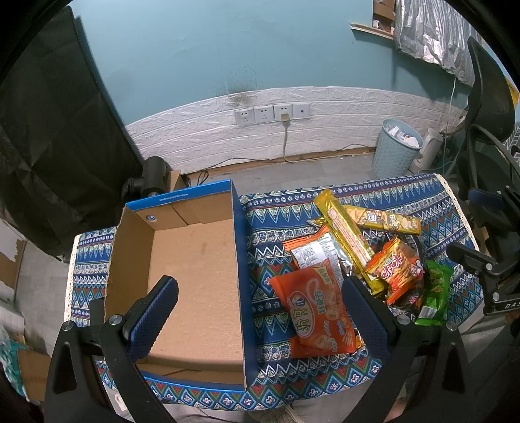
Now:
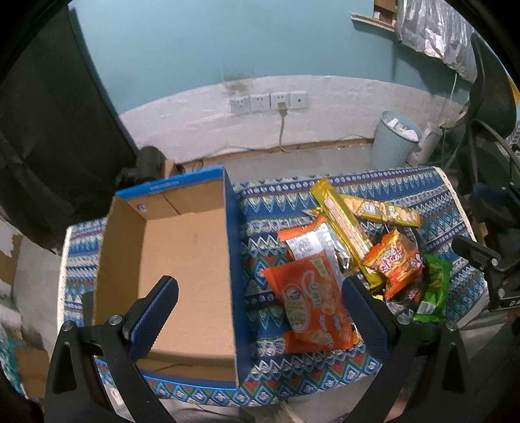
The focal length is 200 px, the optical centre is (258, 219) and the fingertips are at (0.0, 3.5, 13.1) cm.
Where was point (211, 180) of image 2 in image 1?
[218, 193]
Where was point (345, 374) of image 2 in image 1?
[349, 377]
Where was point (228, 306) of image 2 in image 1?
[237, 314]
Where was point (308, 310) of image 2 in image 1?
[313, 317]
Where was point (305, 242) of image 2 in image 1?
[310, 251]
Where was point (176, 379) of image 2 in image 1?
[184, 382]
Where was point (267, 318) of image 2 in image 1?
[273, 324]
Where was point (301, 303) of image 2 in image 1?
[306, 310]
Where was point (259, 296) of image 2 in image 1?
[266, 303]
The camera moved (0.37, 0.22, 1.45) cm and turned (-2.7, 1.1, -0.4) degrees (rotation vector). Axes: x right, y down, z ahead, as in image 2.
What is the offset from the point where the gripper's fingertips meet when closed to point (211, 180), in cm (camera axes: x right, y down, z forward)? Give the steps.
Same point in image 1: (218, 193)
Lens distortion: small
Corrected for the turn = (218, 193) rotated by (2.7, -1.1, 0.4) degrees = (214, 183)
Shift in x = 214 − 211 = 3 px, too small to triangulate
Estimated depth ≈ 31.8 cm
Right of the camera ≈ -7.9 cm
Down from the camera ≈ -6.3 cm
From the fingertips = (right, down, depth) − fingertips = (-7.9, -6.3, 31.8) − (0.0, 3.5, 13.1) = (-7.9, -9.8, 18.7) cm
Between the fingers? no
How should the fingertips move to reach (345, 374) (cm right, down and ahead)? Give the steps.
Same point in image 1: (349, 377)
Lens distortion: too large to triangulate
Estimated depth ≈ 21.5 cm
Right of the camera ≈ 13.2 cm
Down from the camera ≈ 23.7 cm
From the fingertips = (right, down, depth) − fingertips = (13.2, 23.7, 21.5) − (0.0, 3.5, 13.1) = (13.2, 20.2, 8.4) cm
Between the fingers? no
